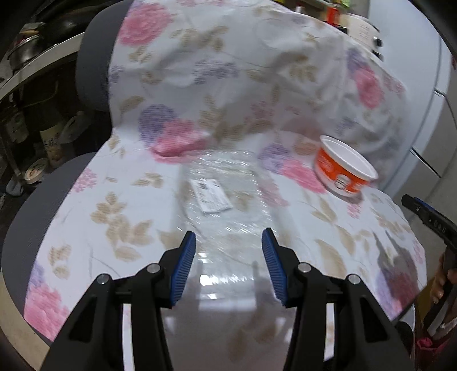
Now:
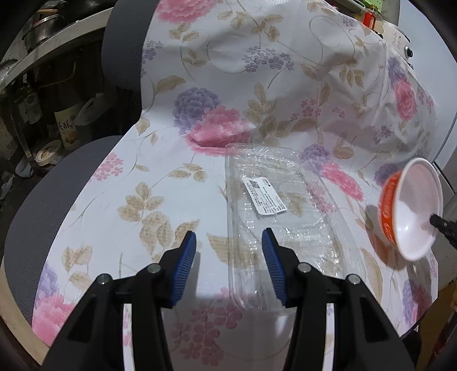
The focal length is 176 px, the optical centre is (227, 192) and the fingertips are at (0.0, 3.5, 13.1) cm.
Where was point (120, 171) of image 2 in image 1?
[94, 183]
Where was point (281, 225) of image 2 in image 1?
[224, 221]
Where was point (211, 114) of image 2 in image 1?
[170, 126]
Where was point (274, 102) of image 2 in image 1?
[224, 109]
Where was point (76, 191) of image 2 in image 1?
[58, 202]
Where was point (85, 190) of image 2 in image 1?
[65, 201]
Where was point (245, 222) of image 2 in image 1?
[192, 219]
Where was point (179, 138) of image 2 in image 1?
[144, 151]
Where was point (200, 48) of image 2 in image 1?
[154, 68]
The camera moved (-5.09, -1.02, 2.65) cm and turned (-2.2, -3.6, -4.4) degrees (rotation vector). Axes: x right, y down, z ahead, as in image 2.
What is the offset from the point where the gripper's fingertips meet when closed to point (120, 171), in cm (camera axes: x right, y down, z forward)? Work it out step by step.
Same point in image 1: (94, 183)
Lens distortion: too large to triangulate
Depth ≈ 20.6 cm
Right of the camera ≈ -14.5 cm
Down from the camera ≈ -2.9 cm
From the fingertips = (right, down, depth) - fingertips = (-14.5, -2.9, 20.6) - (0.0, 3.5, 13.1) = (-14.5, -6.4, 7.5) cm
If I closed now, would that point be between the fingertips? no
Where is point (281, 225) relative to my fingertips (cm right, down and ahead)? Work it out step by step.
Same point in image 1: (224, 221)
Lens distortion: small
With the camera's turn undone = (224, 221) rotated by (2.2, 3.6, 4.4) degrees = (233, 214)
Parallax in x = 233 - 281 = -48 px
Pixels from centre = 233 - 227 = 6 px
Depth = (focal length × move right - pixels from centre × move ahead) / parallax = (176 × (-5.09) - 6 × 2.65) / (-48) = (-895.84 - 15.9) / (-48) = -911.74 / (-48) = 19.0 cm
Right of the camera ≈ 6.0 cm
Down from the camera ≈ 3.7 cm
From the fingertips = (right, down, depth) - fingertips = (6.0, 3.7, 19.0) - (0.0, 3.5, 13.1) = (6.0, 0.2, 5.9) cm
If I closed now, would that point be between the fingertips? no
